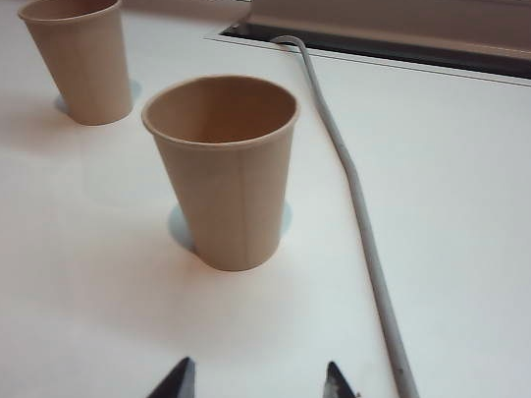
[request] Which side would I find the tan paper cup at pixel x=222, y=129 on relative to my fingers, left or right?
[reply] Left
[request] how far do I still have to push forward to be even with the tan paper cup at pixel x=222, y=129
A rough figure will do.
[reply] Approximately 18 cm
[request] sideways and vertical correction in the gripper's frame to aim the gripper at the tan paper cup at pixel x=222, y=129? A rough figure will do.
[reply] Left: 4 cm, then down: 2 cm
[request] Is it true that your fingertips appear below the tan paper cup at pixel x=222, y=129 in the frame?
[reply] Yes
